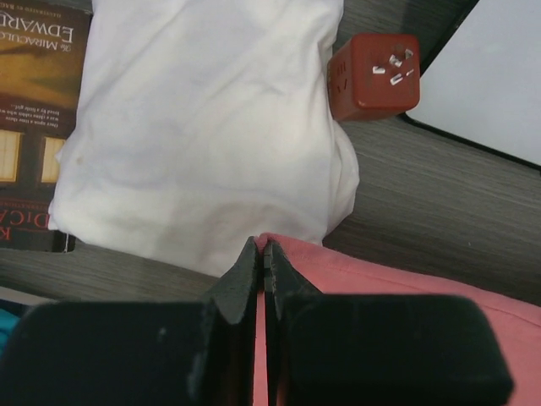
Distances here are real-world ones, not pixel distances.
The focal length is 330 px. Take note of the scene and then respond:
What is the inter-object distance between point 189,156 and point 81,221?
9.2cm

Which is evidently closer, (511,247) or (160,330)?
(160,330)

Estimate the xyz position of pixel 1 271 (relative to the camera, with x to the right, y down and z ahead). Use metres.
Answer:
(-0.232, 0.057, 0.281)

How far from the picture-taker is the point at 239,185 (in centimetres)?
26.4

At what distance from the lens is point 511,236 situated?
0.335 metres

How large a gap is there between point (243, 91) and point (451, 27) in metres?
0.161

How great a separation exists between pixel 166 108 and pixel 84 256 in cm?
14.8

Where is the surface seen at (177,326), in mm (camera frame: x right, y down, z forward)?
(-9, 12, 32)

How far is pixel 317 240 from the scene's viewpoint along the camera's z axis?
27.1 cm

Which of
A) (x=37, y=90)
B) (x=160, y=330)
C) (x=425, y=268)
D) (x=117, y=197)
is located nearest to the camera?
(x=160, y=330)

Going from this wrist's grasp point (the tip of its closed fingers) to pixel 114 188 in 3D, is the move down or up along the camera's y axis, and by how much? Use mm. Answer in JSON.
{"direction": "up", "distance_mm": 30}

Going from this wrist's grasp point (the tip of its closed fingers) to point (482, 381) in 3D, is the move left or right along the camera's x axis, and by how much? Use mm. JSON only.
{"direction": "right", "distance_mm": 22}

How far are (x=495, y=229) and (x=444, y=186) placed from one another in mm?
73

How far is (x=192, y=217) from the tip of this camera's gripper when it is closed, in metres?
0.116

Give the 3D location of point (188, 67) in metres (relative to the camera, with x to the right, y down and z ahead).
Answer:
(-0.068, -0.113, 0.270)

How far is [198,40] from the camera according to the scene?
27.4cm

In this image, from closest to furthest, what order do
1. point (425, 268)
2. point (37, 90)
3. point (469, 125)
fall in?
1. point (37, 90)
2. point (469, 125)
3. point (425, 268)

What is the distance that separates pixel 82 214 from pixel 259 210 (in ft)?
0.425

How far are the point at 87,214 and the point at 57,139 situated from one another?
0.076 metres

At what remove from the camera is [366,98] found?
248mm

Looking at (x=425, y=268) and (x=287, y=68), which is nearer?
(x=287, y=68)

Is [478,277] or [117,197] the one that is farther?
[478,277]

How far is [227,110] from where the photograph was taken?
27.1 cm

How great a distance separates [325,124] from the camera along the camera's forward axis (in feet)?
0.934

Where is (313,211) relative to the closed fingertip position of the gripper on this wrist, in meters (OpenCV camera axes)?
(0.038, -0.013, 0.126)

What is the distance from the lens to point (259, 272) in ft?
0.363

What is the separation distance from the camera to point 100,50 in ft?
0.853
